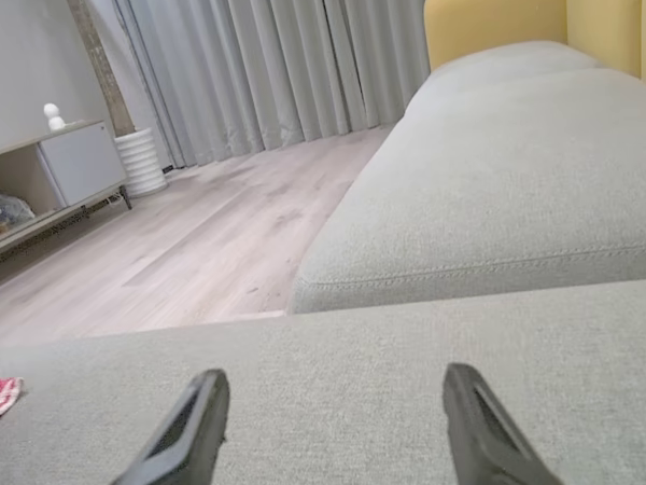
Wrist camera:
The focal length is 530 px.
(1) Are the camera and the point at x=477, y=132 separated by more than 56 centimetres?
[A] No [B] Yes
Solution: B
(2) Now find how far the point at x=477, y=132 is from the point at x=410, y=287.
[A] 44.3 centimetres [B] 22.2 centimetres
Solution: A
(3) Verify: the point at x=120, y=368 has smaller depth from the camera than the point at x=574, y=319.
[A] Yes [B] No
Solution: B
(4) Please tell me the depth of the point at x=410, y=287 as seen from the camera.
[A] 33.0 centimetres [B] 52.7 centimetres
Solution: B
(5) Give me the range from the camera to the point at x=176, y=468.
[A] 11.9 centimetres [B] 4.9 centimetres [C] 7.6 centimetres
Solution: C
